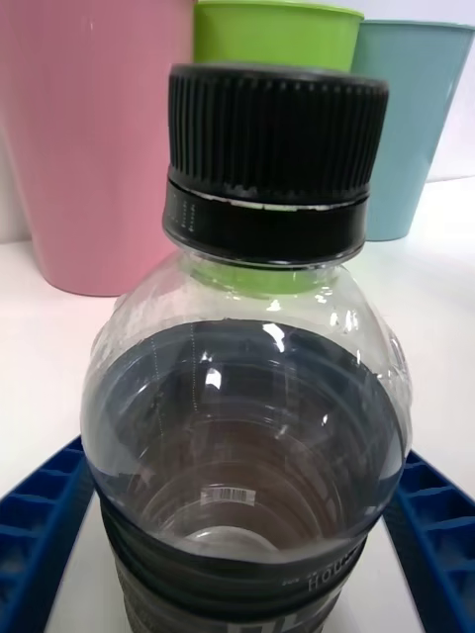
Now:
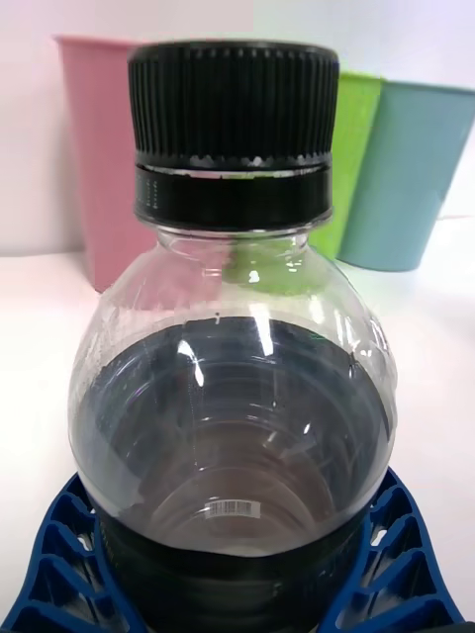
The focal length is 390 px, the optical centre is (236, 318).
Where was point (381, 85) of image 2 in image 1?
[359, 24]
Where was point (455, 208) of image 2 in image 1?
[442, 170]
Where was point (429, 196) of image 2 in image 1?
[417, 154]
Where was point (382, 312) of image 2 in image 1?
[371, 287]
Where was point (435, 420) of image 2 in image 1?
[439, 411]
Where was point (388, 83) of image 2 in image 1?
[367, 22]
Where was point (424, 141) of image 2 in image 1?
[409, 91]
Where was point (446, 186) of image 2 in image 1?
[435, 142]
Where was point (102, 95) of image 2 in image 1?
[17, 40]
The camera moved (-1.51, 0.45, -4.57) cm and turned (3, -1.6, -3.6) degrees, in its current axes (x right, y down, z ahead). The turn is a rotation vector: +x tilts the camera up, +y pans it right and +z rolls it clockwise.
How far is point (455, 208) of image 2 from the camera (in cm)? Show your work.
Match in image 1: (442, 170)
Lens distortion: small
Corrected for the turn = (442, 170) rotated by (-3, 1.6, 3.6) degrees = (461, 204)
Parallax in x = 461 − 455 = 6 px, too small to triangulate
Depth by eye ≈ 79.1 cm
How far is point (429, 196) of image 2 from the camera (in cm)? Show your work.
Match in image 1: (417, 154)
Lens distortion: small
Corrected for the turn = (417, 154) rotated by (-3, 1.6, 3.6) degrees = (436, 187)
Parallax in y = 187 − 196 = -9 px, too small to triangulate
Depth by eye ≈ 48.1 cm
